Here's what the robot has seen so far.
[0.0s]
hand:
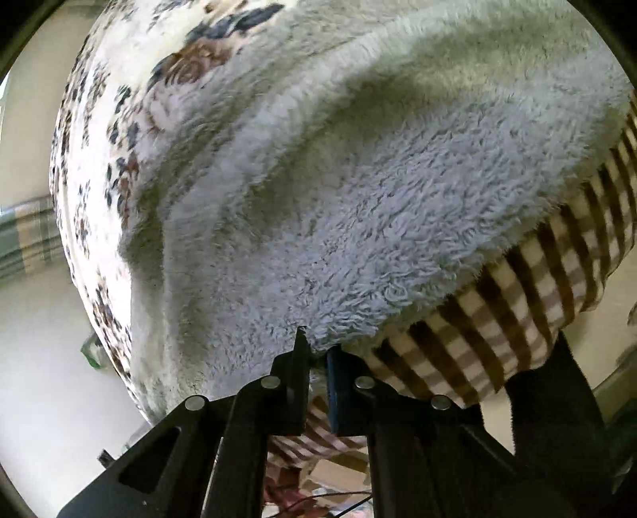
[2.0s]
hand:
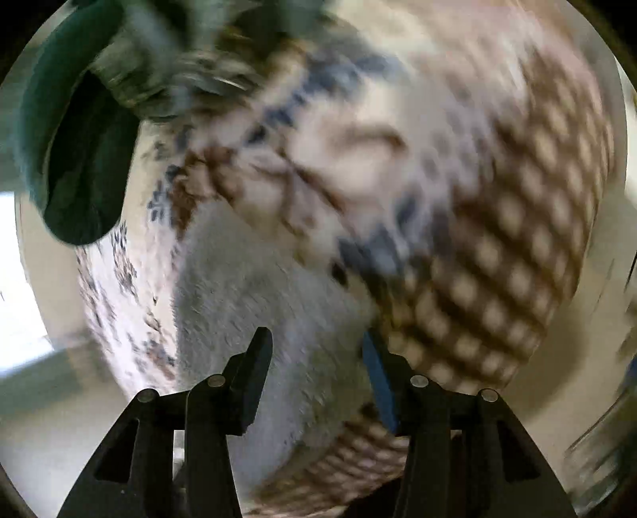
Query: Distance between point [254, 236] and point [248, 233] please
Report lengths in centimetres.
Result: 0.8
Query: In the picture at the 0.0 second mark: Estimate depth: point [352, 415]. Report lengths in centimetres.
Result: 6.9
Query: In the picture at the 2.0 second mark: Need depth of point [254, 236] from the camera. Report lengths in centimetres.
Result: 22.7
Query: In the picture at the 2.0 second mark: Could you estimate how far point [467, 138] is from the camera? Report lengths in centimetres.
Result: 12.9
